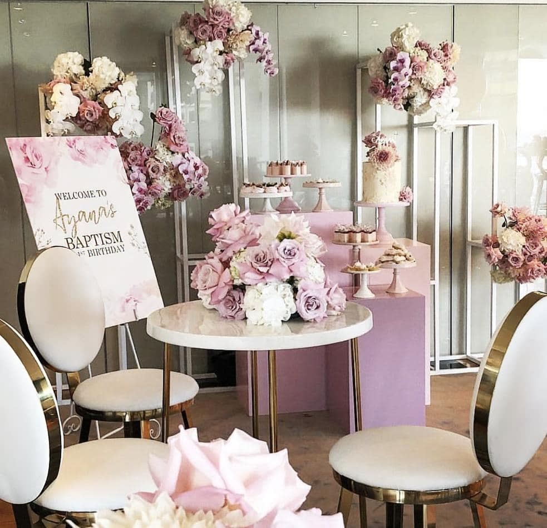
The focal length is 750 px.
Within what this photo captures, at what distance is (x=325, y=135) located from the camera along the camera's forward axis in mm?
4723

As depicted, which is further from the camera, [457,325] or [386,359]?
[457,325]

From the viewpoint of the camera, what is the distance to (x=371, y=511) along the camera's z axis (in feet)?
9.66

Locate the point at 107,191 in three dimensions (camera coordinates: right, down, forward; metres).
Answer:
(-0.77, -0.34, 3.46)

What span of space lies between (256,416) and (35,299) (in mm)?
904

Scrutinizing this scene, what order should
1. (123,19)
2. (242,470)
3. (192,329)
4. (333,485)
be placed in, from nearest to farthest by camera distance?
1. (242,470)
2. (192,329)
3. (333,485)
4. (123,19)

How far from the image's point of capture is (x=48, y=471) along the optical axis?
1.68 metres

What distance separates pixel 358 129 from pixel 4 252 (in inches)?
89.9

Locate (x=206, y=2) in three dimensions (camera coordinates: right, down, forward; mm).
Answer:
(-362, -1407, 4023)

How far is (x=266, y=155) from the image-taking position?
4.68m

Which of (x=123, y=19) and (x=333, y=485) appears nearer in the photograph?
(x=333, y=485)

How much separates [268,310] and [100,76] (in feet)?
6.09

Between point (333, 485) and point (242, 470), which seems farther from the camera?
point (333, 485)

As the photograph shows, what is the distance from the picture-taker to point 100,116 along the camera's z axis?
3619mm

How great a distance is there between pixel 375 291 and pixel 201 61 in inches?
60.2

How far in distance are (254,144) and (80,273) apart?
2.24 metres

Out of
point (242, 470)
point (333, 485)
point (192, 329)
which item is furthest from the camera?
point (333, 485)

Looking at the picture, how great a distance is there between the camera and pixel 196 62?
4145 mm

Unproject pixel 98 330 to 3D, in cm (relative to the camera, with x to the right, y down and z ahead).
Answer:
(-62, 24, 265)

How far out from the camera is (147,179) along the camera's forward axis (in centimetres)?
383

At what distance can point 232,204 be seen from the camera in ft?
7.98

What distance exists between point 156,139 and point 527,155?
2.44 m

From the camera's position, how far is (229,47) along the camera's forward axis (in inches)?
159
